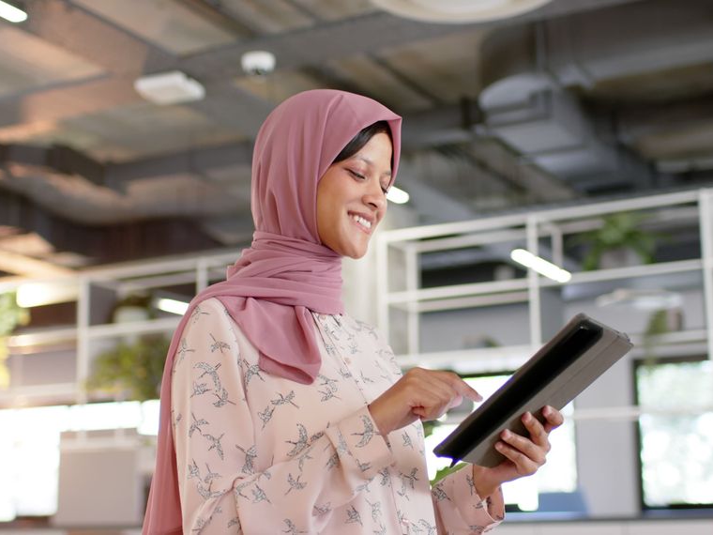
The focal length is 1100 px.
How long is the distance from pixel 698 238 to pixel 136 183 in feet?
15.1

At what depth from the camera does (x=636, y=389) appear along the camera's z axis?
10.4 meters

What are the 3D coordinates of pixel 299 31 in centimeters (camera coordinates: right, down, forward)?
(-24, -102, 473)

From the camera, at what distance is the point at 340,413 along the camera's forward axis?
4.03 feet

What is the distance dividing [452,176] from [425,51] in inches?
94.7

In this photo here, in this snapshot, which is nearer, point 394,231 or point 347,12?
point 347,12

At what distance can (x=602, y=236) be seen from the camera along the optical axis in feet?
21.0

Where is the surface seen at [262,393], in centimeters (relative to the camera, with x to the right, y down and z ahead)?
(-10, 14, 121)

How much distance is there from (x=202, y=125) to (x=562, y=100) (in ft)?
8.19

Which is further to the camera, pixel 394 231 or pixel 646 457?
pixel 646 457

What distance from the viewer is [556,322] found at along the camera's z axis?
7212 millimetres

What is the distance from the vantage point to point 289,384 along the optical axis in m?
1.23

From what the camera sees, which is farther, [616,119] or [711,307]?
[616,119]

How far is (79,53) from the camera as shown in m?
4.75

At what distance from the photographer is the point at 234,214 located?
9.19 metres

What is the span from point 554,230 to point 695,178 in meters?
2.23

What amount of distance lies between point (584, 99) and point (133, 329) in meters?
3.34

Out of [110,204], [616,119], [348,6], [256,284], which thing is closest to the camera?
[256,284]

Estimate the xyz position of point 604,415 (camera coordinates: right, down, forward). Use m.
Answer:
(1.38, 0.82, 6.10)

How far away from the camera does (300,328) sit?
1272 mm

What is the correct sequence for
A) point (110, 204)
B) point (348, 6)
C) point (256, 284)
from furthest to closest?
point (110, 204) > point (348, 6) > point (256, 284)

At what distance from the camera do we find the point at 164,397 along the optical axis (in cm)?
124

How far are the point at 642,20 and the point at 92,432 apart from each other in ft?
16.0
